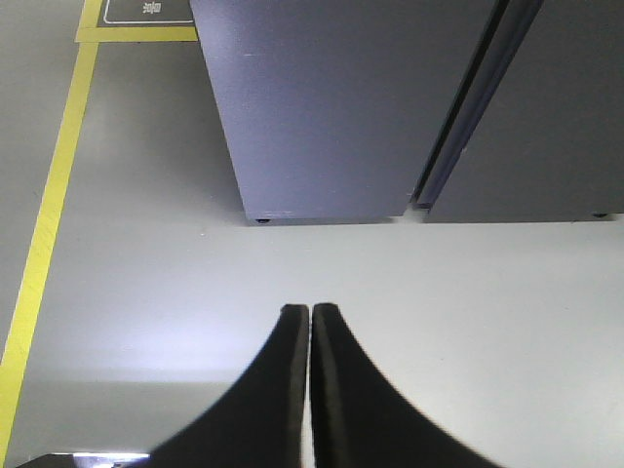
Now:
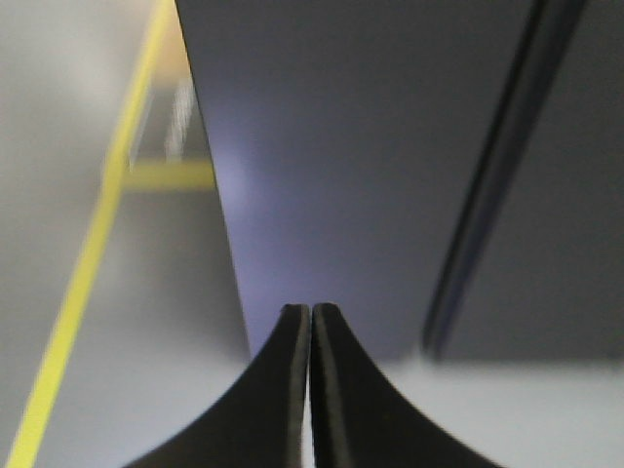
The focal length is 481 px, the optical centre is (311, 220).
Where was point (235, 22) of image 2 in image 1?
out of view
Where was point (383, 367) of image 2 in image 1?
[375, 224]
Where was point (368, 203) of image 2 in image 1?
[369, 50]
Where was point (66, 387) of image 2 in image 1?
[66, 241]
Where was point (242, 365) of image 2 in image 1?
[237, 222]
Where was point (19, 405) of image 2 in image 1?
[22, 257]
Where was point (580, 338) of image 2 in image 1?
[571, 197]
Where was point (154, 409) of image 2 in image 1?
[154, 261]
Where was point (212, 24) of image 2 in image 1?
out of view
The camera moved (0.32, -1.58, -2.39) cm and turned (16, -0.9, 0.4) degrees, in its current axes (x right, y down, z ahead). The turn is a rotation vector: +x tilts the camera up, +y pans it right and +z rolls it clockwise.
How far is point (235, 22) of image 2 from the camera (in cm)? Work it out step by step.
In image 1: out of view, so can't triangulate
Estimated depth ≈ 51.0 cm
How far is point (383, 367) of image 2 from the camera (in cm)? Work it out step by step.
In image 1: (375, 224)
Lens distortion: small
Corrected for the turn = (375, 224) rotated by (-16, 0.9, -0.4) degrees = (386, 362)
Shift in y = 362 - 367 = -5 px, too small to triangulate
Estimated depth ≈ 109.1 cm
